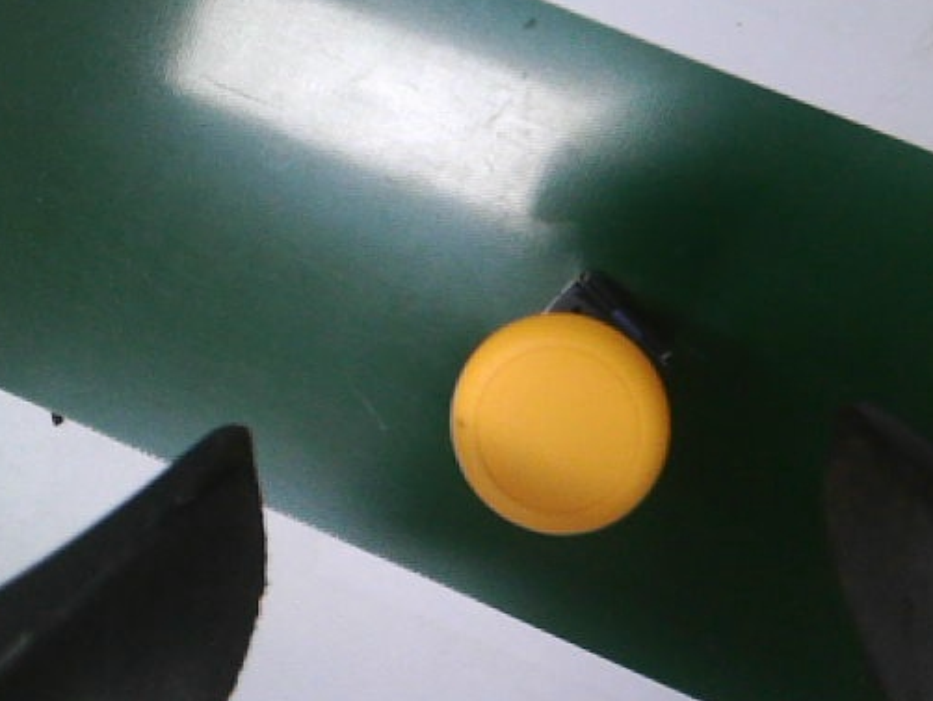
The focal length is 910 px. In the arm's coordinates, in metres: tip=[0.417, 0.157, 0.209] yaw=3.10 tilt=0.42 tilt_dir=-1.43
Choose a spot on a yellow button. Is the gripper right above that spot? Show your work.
Yellow button: at (560, 411)
Spot straight below the gripper: (569, 454)
Error right in the picture ~ -0.001 m
Error up in the picture ~ 0.007 m
Picture right, in the arm's axes = (cos(yaw), sin(yaw)) = (cos(3.10), sin(3.10)) = (-0.999, 0.042)
Picture up, in the arm's axes = (-sin(yaw), cos(yaw)) = (-0.042, -0.999)
Move = error right * picture right + error up * picture up = -0.001 * (-0.999, 0.042) + 0.007 * (-0.042, -0.999) = (0.001, -0.007) m
New position = tip + move = (0.417, 0.157) + (0.001, -0.007) = (0.418, 0.150) m
Length of the move = sqrt(0.001**2 + (-0.007)**2) = 0.007 m
Lined up (within 0.02 m)? 0.007 < 0.02, so yes
